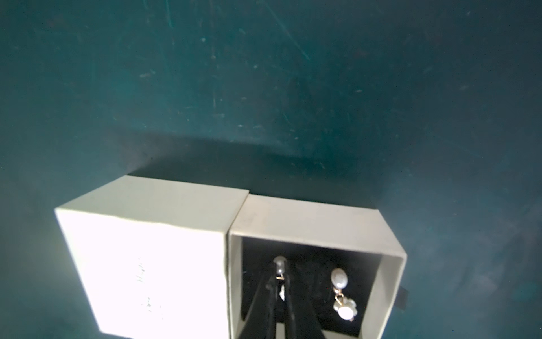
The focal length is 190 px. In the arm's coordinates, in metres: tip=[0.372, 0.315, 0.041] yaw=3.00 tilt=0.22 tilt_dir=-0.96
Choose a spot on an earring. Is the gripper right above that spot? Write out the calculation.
Earring: at (347, 313)
Spot straight below the gripper: (280, 239)
Gap right in the picture ≈ 0.037 m
Gap up in the picture ≈ -0.021 m
Picture right, in the arm's axes = (cos(yaw), sin(yaw)) = (cos(3.00), sin(3.00)) = (-0.990, 0.141)
Picture up, in the arm's axes = (-sin(yaw), cos(yaw)) = (-0.141, -0.990)
Move = gap right × picture right + gap up × picture up = 0.037 × (-0.990, 0.141) + (-0.021) × (-0.141, -0.990) = (-0.034, 0.026) m
Goal = tip + move = (0.372, 0.315) + (-0.034, 0.026) = (0.338, 0.341) m
Distance to move = √((-0.034)² + 0.026²) = 0.043 m
Lined up (within 0.02 m)? 0.043 ≥ 0.02, so no
